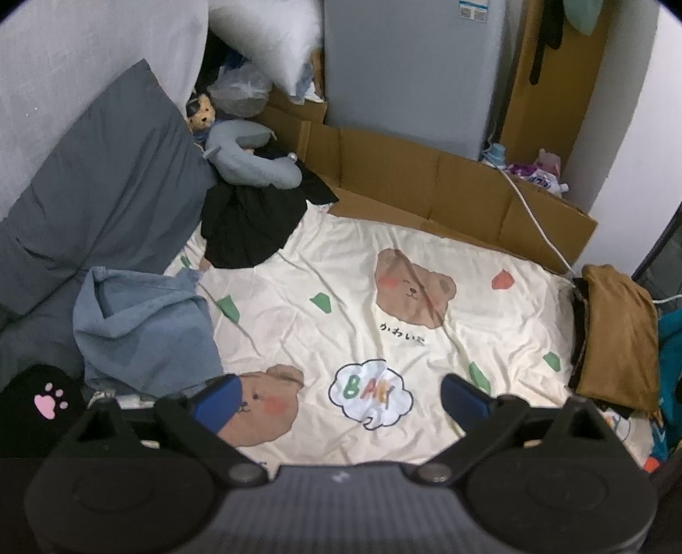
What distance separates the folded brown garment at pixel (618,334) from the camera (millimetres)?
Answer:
~497 mm
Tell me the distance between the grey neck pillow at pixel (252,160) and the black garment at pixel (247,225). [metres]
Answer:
~0.165 m
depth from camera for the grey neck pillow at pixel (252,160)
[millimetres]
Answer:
~741 mm
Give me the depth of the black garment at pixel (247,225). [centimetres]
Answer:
~74.5 cm
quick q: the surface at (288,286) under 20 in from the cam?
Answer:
No
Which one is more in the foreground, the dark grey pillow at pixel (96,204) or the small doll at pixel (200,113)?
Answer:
The dark grey pillow
